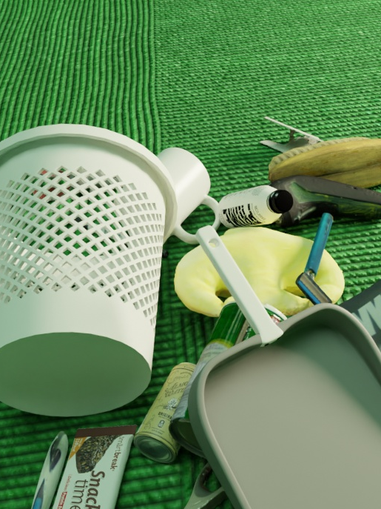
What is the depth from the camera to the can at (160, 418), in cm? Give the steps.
Edge pixels: (181, 362), (162, 463)
Real size parallel to the image plane ≈ 8.7 cm
Apparent size = sqrt((181 - 162)^2 + (463 - 362)^2) = 103 px
Focal length ≈ 680 px
Depth = focal length * real size / apparent size = 680 * 8.7 / 103 = 57.4 cm
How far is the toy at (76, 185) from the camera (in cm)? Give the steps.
Edge pixels: (35, 183), (121, 183)
Real size parallel to the image plane ≈ 10.7 cm
Apparent size = 121 - 35 = 86 px
Depth = focal length * real size / apparent size = 680 * 10.7 / 86 = 84.6 cm
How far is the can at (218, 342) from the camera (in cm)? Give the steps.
Edge pixels: (265, 304), (180, 446)
Real size parallel to the image plane ≈ 13.5 cm
Apparent size = sqrt((265 - 180)^2 + (446 - 304)^2) = 165 px
Depth = focal length * real size / apparent size = 680 * 13.5 / 165 = 55.6 cm
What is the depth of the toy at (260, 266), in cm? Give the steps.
Edge pixels: (173, 276), (343, 273)
Real size parallel to the image plane ≈ 17.0 cm
Apparent size = sqrt((343 - 173)^2 + (276 - 273)^2) = 170 px
Depth = focal length * real size / apparent size = 680 * 17.0 / 170 = 68.0 cm
